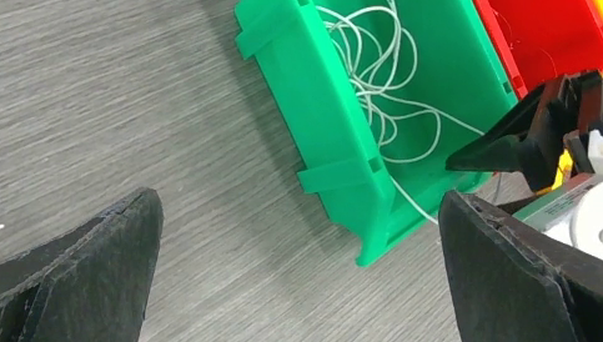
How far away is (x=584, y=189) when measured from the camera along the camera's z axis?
0.578ft

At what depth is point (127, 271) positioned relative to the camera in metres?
0.121

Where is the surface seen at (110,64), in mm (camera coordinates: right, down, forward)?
(-103, -58, 291)

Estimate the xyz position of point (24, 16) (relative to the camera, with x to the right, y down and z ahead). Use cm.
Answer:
(-14.2, -7.9, 27.4)

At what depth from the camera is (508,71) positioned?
1.051ft

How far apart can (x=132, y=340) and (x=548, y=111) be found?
20.9 centimetres

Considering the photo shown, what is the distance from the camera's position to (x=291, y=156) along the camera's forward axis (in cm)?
33.4

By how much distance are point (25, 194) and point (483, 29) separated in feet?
0.870

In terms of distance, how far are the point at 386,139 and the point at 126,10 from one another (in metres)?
0.182

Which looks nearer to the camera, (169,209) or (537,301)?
(537,301)

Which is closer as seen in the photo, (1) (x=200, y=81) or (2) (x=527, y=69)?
(1) (x=200, y=81)

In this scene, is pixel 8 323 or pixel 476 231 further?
pixel 476 231

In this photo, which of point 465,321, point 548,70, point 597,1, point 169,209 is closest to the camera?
point 465,321

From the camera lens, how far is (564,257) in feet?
0.305

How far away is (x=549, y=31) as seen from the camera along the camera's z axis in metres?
0.402

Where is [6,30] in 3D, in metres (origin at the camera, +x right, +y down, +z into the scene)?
(-0.148, -0.071, 0.269)

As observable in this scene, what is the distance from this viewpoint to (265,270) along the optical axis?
1.038ft

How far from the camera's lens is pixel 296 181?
333 mm

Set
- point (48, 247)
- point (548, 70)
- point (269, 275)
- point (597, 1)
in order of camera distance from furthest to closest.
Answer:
point (548, 70), point (597, 1), point (269, 275), point (48, 247)

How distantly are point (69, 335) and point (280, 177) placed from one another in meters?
0.239

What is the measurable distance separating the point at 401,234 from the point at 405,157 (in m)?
0.069

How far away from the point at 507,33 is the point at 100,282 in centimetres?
40.7

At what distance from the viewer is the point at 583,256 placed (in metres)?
0.096
